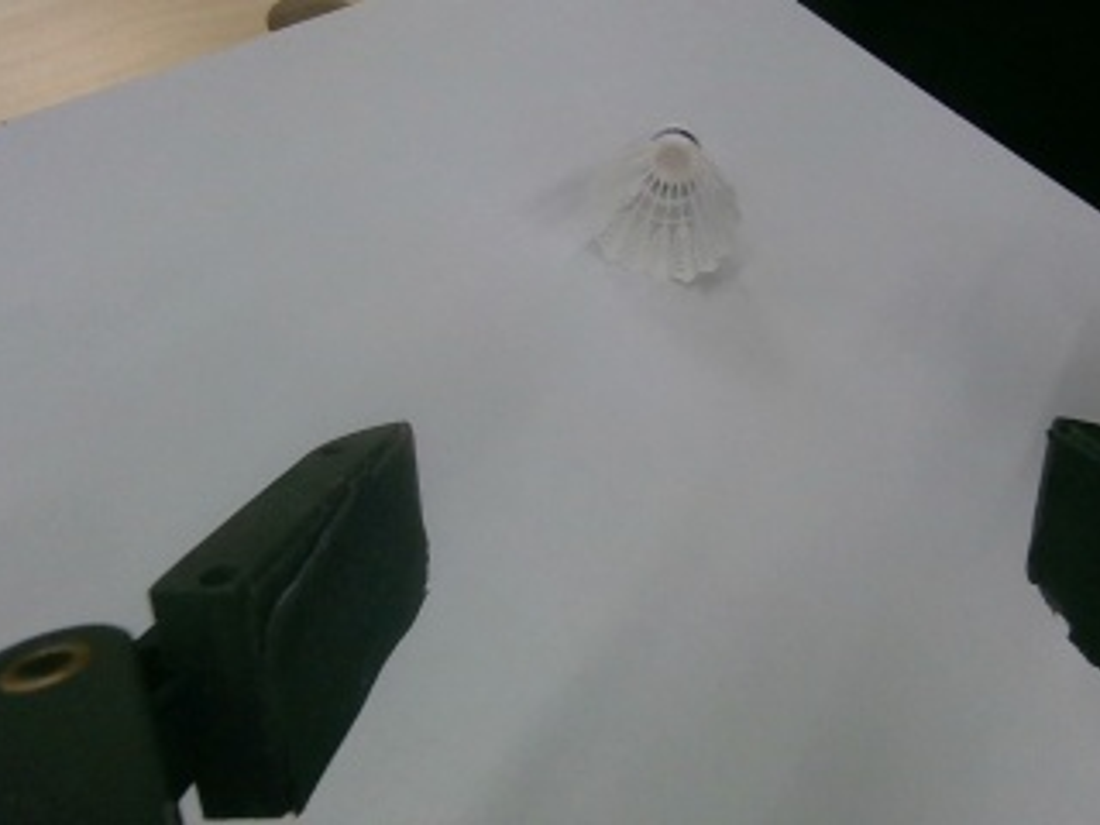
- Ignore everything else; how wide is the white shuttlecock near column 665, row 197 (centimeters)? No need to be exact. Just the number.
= 6
